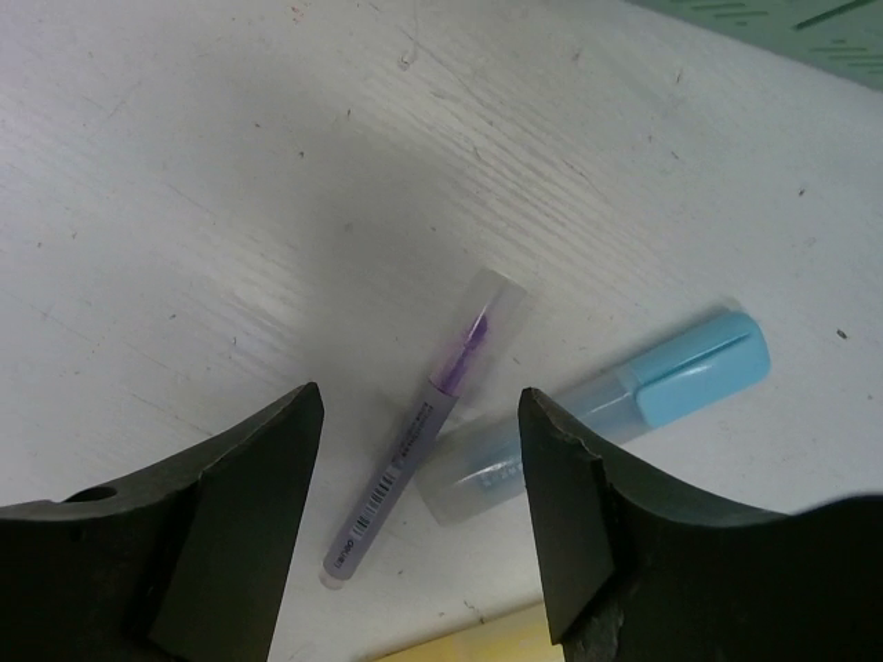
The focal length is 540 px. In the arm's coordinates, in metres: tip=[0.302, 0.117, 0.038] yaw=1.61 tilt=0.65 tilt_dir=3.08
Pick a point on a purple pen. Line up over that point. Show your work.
Purple pen: at (414, 439)
Spot straight below the gripper: (416, 373)
Error right in the image ≈ -0.001 m
Error up in the image ≈ -0.020 m
Image right, in the arm's axes = (cos(yaw), sin(yaw)) = (cos(1.61), sin(1.61)) = (-0.039, 0.999)
Image up, in the arm's axes = (-sin(yaw), cos(yaw)) = (-0.999, -0.039)
Move = error right · image right + error up · image up = -0.001 · (-0.039, 0.999) + (-0.020) · (-0.999, -0.039) = (0.020, 0.000) m
Goal = tip + move = (0.302, 0.117) + (0.020, 0.000) = (0.322, 0.117) m
Distance to move = √(0.020² + 0.000²) = 0.02000 m
Lined up to begin with (within 0.02 m)? 0.02000 ≥ 0.02, so no
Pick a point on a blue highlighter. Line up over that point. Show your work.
Blue highlighter: at (607, 414)
Spot straight below the gripper: (416, 373)
Error right in the image ≈ 0.059 m
Error up in the image ≈ -0.010 m
Image right, in the arm's axes = (cos(yaw), sin(yaw)) = (cos(1.61), sin(1.61)) = (-0.039, 0.999)
Image up, in the arm's axes = (-sin(yaw), cos(yaw)) = (-0.999, -0.039)
Move = error right · image right + error up · image up = 0.059 · (-0.039, 0.999) + (-0.010) · (-0.999, -0.039) = (0.008, 0.059) m
Goal = tip + move = (0.302, 0.117) + (0.008, 0.059) = (0.310, 0.176) m
Distance to move = √(0.008² + 0.059²) = 0.060 m
Lined up to begin with (within 0.02 m)? 0.060 ≥ 0.02, so no
